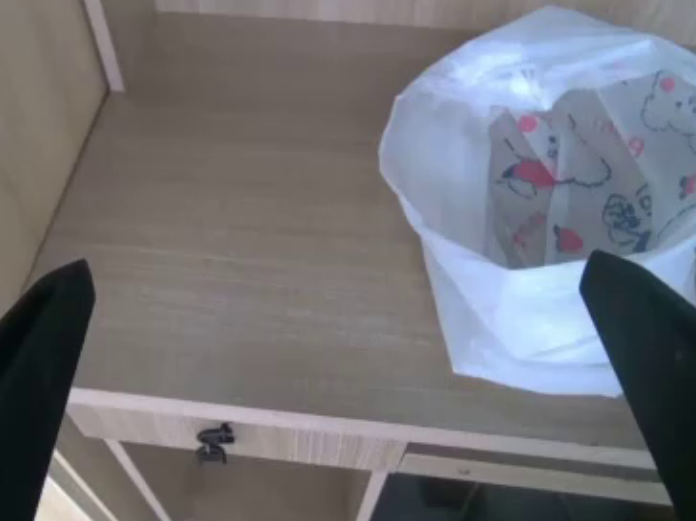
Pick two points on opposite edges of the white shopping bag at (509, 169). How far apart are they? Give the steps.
Actual span ≈ 27.4 cm
Opposite edges: (395, 98), (692, 285)
Span in the image = √((692 - 395)² + (285 - 98)²) = 351 px
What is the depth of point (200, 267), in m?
0.520
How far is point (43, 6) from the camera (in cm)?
48.9
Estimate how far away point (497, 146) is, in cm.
58.4
